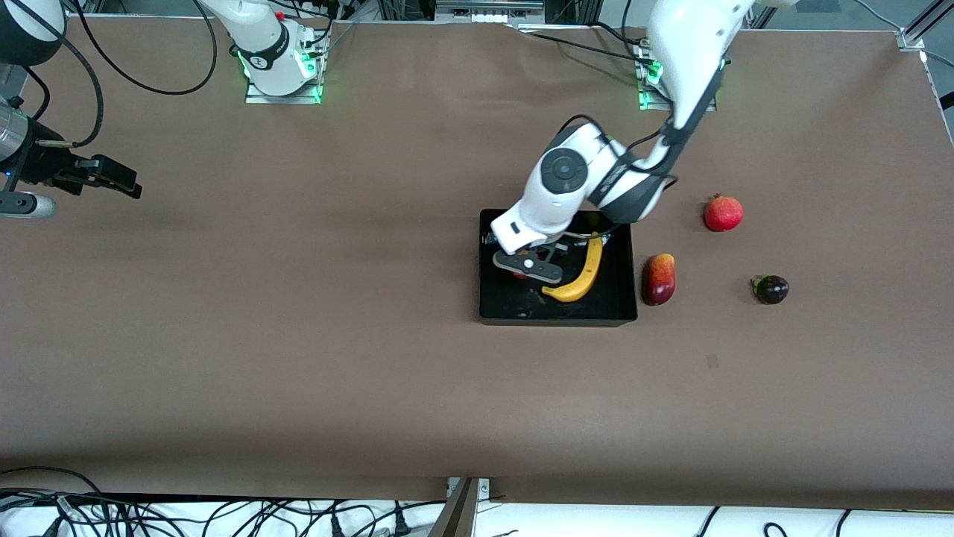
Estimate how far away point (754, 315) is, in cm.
107.9
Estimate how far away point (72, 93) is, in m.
1.282
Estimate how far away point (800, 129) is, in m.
1.233
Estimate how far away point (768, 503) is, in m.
0.958
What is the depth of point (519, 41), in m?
1.288
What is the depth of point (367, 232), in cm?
114.5
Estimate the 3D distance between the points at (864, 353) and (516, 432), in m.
0.779
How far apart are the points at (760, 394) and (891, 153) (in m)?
0.730
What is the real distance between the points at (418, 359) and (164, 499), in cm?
56.9
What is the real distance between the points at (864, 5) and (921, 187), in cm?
180.8
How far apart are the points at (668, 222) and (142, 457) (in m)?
1.244
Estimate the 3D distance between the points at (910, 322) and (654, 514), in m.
0.719
